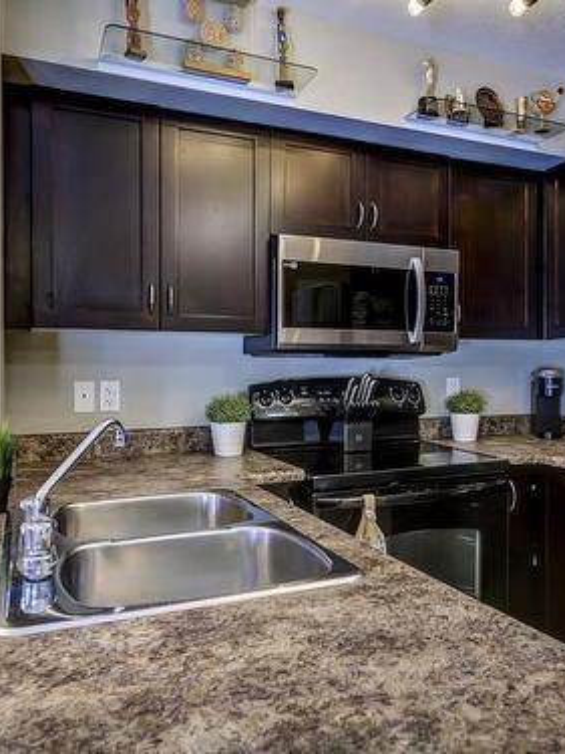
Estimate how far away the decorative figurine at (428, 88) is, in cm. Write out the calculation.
Opposite edges: (426, 59), (428, 117)
Real span: about 25.1 cm
Apparent span = sqrt((428 - 426)^2 + (117 - 59)^2) = 58 px
Focal length: about 610 px
Distance = focal length * real span / apparent span = 610 * 25.1 / 58 = 264.0 cm
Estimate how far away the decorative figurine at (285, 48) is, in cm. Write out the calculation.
Opposite edges: (284, 7), (285, 90)
Real span: about 31.5 cm
Apparent span = sqrt((285 - 284)^2 + (90 - 7)^2) = 83 px
Distance = focal length * real span / apparent span = 610 * 31.5 / 83 = 231.5 cm
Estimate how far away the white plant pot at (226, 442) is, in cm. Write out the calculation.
Opposite edges: (211, 438), (245, 438)
Real span: about 14.0 cm
Apparent span = 245 - 211 = 34 px
Distance = focal length * real span / apparent span = 610 * 14.0 / 34 = 251.2 cm
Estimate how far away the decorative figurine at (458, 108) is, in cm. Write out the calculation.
Opposite edges: (461, 87), (453, 121)
Real span: about 14.7 cm
Apparent span = sqrt((461 - 453)^2 + (121 - 87)^2) = 35 px
Distance = focal length * real span / apparent span = 610 * 14.7 / 35 = 256.2 cm
